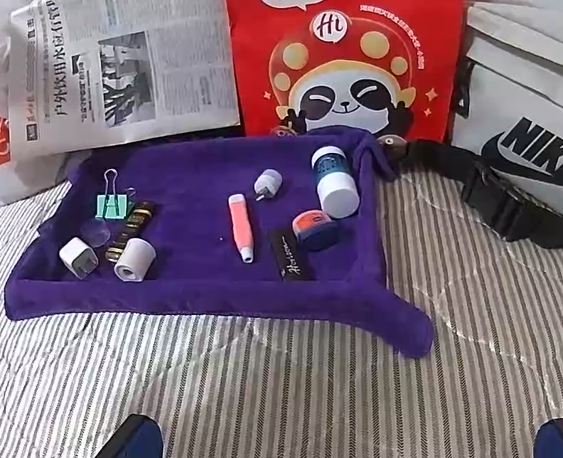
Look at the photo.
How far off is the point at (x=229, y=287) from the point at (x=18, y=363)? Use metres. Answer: 0.225 metres
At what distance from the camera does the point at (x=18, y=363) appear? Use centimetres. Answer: 34.4 centimetres
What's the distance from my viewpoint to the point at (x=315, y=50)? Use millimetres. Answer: 415 millimetres
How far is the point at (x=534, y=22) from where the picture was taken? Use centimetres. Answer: 32.4 centimetres
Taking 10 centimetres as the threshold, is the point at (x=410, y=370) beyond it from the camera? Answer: Yes
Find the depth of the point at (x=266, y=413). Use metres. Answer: 0.285 metres
